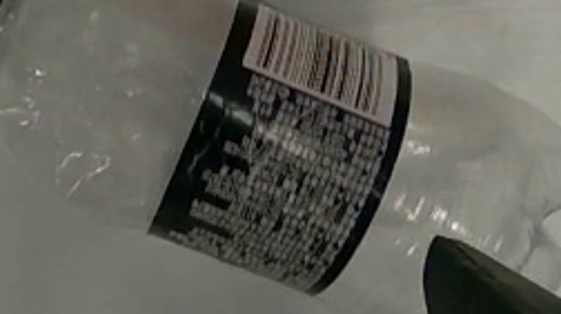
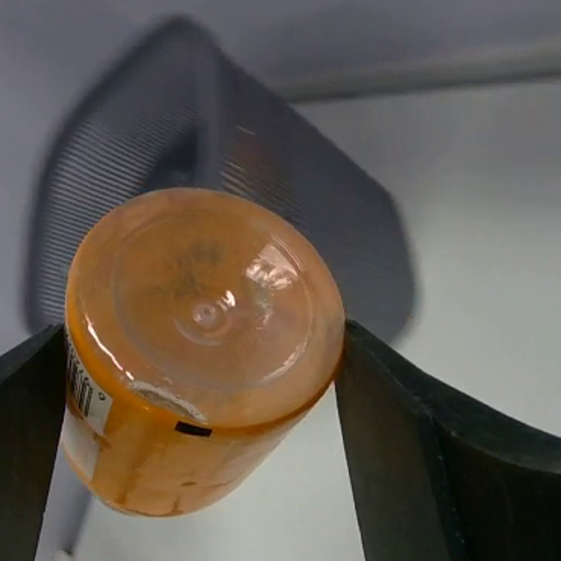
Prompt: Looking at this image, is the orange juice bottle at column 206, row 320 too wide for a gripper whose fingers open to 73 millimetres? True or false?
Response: False.

